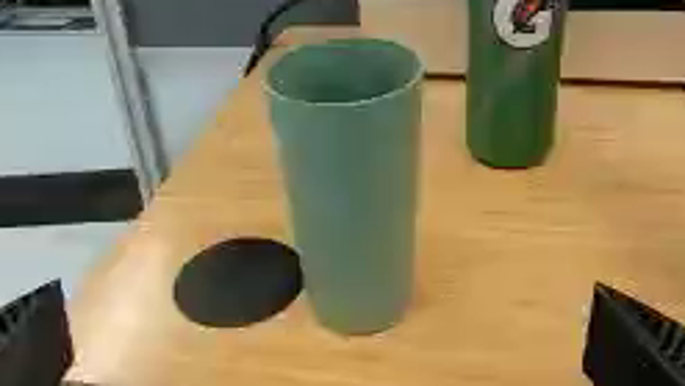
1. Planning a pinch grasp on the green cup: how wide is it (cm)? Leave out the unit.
7.2
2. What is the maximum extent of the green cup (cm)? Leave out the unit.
17.6
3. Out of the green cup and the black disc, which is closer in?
green cup
